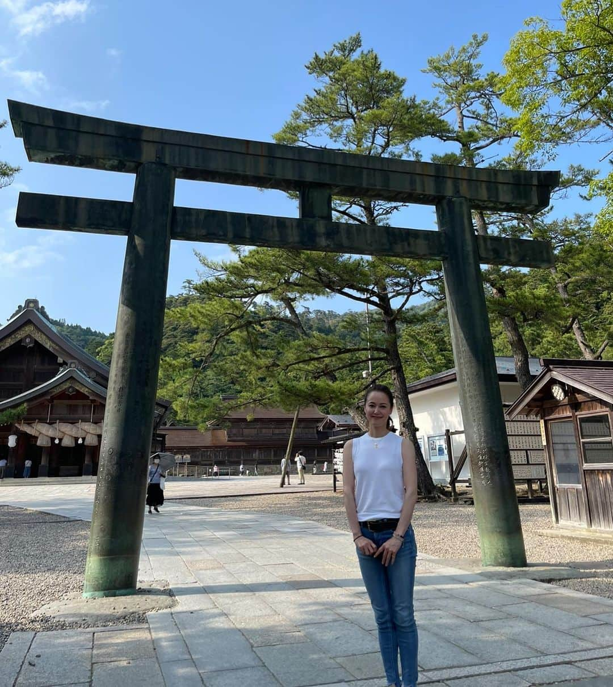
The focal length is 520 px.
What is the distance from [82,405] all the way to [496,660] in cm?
2553

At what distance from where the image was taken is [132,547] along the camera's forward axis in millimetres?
4582

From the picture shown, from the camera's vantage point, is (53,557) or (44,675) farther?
(53,557)

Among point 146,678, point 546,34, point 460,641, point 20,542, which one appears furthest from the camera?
point 546,34

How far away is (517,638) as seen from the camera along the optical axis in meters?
3.39

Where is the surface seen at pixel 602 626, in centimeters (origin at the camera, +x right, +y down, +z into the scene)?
(205, 196, 361)

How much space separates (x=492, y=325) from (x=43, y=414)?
20.7 meters

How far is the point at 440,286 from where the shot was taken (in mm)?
13414

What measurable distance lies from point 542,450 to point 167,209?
1234 centimetres

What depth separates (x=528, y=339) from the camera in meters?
26.1

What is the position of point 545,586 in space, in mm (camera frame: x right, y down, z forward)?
(2195, 2229, 4793)

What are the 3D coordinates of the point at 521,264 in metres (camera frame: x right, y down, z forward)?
(2.74, -1.01, 6.66)

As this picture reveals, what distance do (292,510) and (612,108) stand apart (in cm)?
1134

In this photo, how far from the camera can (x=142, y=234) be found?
17.2 ft

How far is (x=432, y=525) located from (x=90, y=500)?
34.0ft

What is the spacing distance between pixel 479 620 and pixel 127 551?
115 inches

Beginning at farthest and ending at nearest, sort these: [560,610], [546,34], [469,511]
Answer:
[469,511], [546,34], [560,610]

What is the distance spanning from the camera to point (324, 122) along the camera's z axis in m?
15.1

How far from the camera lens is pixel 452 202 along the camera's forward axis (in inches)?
251

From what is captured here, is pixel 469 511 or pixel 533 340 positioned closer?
pixel 469 511

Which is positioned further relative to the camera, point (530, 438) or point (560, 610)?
point (530, 438)

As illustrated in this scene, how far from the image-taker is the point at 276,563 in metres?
6.14

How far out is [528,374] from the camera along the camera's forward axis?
50.0 feet
